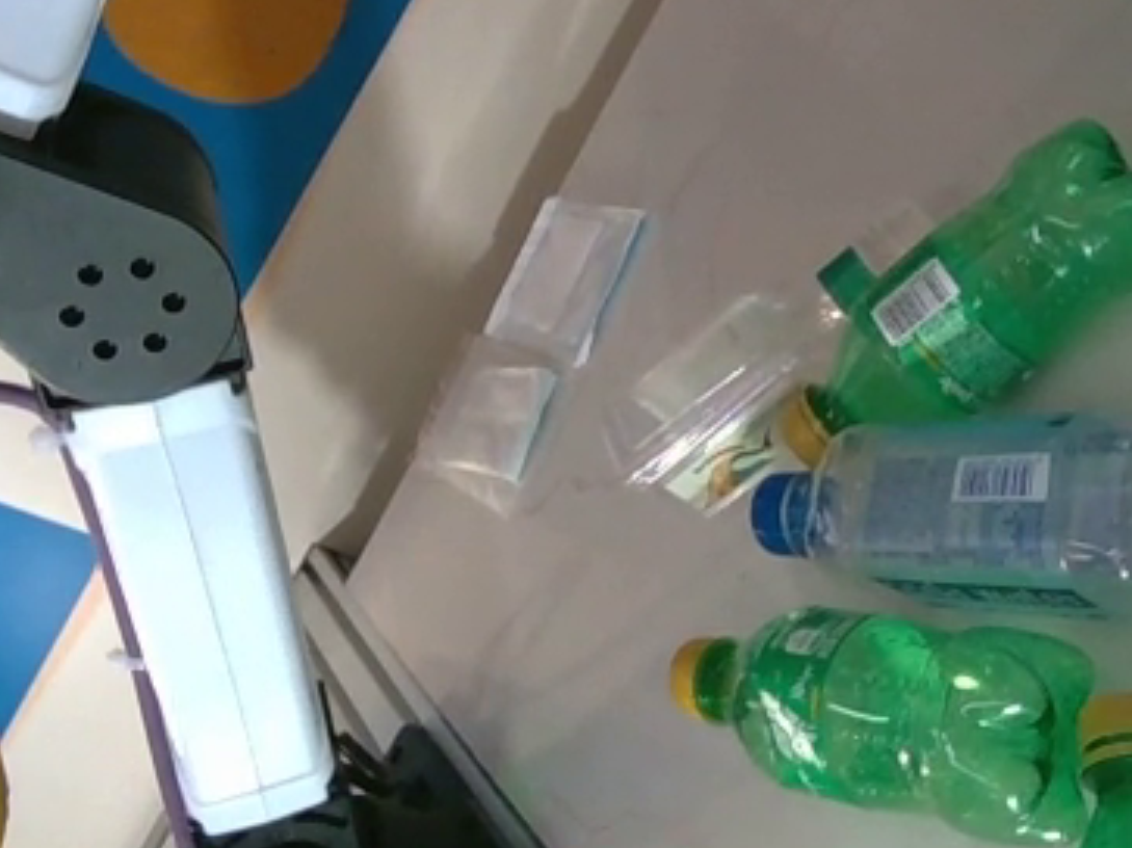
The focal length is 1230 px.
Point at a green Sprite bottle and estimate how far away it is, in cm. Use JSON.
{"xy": [986, 297], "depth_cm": 41.9}
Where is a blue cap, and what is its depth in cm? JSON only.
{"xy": [787, 494], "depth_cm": 45.8}
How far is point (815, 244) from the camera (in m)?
0.577
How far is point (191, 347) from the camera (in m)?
0.361
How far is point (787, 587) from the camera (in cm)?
49.9
